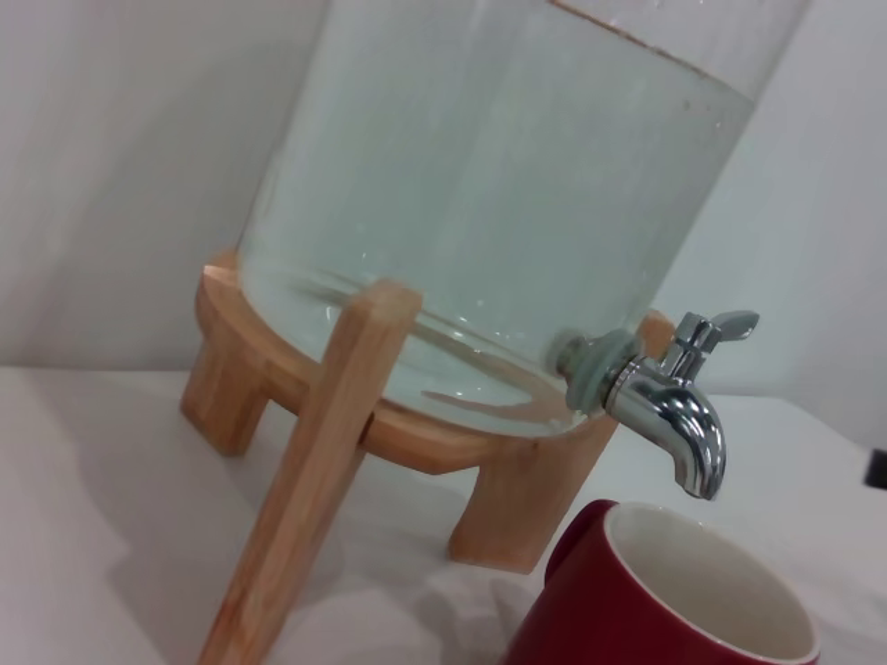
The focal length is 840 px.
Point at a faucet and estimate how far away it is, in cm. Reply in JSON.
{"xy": [647, 394], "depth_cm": 26.9}
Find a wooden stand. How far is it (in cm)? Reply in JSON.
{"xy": [531, 478], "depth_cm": 36.2}
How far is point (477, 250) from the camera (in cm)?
26.9
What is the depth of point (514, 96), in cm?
24.6
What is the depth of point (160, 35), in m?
0.35
